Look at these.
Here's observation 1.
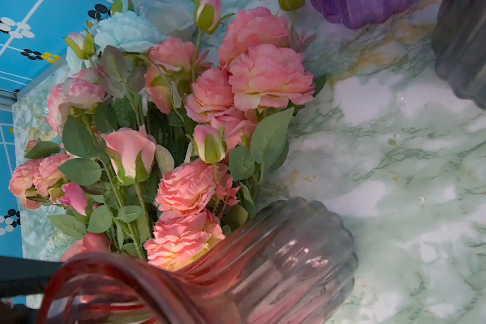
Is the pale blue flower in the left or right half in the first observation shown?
left
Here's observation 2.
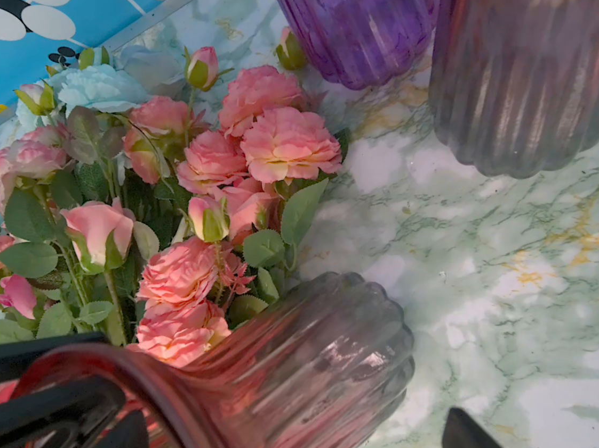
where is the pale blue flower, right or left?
left
